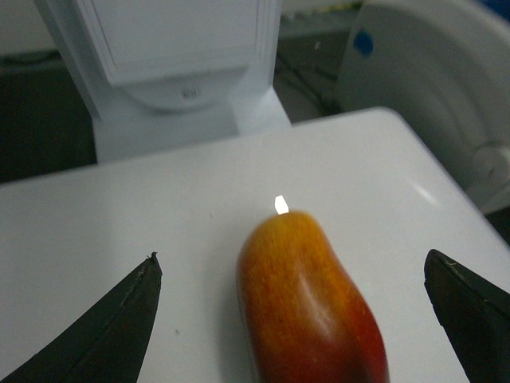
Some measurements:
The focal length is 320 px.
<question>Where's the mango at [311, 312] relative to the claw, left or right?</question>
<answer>Right</answer>
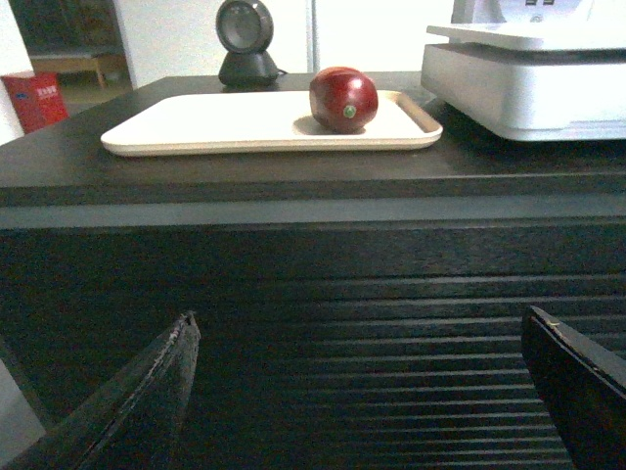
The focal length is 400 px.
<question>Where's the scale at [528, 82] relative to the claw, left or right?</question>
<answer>Right</answer>
